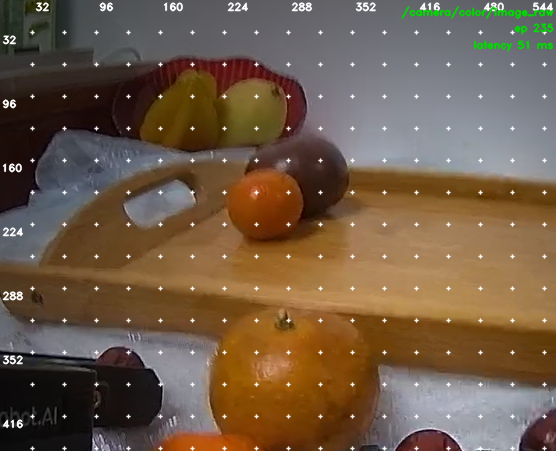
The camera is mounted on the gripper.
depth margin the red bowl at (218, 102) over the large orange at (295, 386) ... 49.3 cm.
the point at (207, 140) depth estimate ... 64.8 cm.
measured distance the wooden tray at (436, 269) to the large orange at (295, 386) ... 15.6 cm.
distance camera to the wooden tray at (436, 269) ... 30.9 cm.
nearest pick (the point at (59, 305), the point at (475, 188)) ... The point at (59, 305).
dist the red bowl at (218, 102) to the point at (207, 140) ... 4.7 cm.
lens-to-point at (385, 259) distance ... 32.7 cm.
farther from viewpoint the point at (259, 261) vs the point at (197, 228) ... The point at (197, 228).
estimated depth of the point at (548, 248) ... 33.4 cm.
